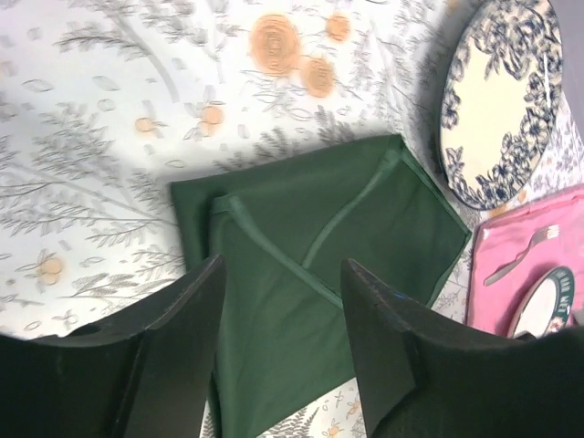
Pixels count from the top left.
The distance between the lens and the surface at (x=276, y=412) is 31.6 centimetres.
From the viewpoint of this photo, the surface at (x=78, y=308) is 21.7 centimetres away.
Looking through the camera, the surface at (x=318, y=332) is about 33.1 centimetres away.
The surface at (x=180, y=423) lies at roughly 8.7 centimetres from the camera.
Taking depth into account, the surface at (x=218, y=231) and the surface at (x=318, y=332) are 15.8 centimetres apart.
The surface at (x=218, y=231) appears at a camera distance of 23.0 centimetres.
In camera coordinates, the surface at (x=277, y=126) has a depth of 25.7 centimetres.
